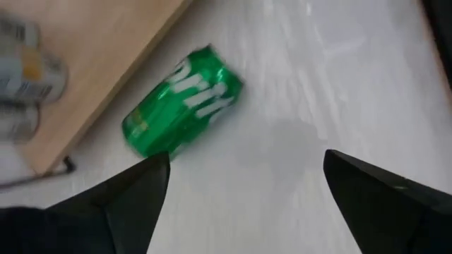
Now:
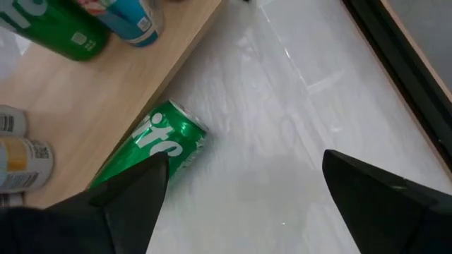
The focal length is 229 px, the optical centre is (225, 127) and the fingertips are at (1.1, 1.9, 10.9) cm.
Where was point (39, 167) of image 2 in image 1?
[52, 80]
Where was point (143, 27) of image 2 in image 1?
out of view
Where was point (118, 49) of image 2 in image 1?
out of view
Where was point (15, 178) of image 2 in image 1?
[29, 87]
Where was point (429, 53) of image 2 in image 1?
out of view
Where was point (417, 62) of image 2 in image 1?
out of view
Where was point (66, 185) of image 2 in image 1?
[77, 105]
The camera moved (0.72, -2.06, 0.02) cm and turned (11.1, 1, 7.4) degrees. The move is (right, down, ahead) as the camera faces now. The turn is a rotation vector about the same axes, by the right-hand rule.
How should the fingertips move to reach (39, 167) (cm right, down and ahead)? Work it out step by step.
Match in image 1: (52, 80)
Lens distortion: small
Corrected for the turn = (52, 80) rotated by (-11.1, -1, -7.4) degrees = (46, 147)
Parallax in y = 147 − 167 = -20 px
Pixels from centre = 147 − 127 = 20 px
Depth = (focal length × move down − pixels from centre × move ahead) ÷ parallax = (229 × (-2.06) − 20 × 0.02) ÷ (-20) = (-471.74 − 0.4) ÷ (-20) = -472.14 ÷ (-20) = 23.6 cm
Right of the camera ≈ -19.4 cm
Down from the camera ≈ 4.2 cm
Offset = (right, down, depth) − fingertips = (-19.4, 4.2, 23.6) − (1.1, 1.9, 10.9) = (-20.5, 2.3, 12.7) cm
Between the fingers? no
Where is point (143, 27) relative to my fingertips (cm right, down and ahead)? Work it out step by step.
Match in image 1: out of view, so can't triangulate
Estimated depth ≈ 22.6 cm
Right of the camera = (x − centre x) × depth ÷ focal length = (143 − 225) × 22.6 ÷ 229 = -8.1 cm
Down from the camera = (y − centre y) × depth ÷ focal length = (27 − 127) × 22.6 ÷ 229 = -9.9 cm
Offset = (right, down, depth) − fingertips = (-8.1, -9.9, 22.6) − (1.1, 1.9, 10.9) = (-9.2, -11.8, 11.7) cm
Between the fingers? no
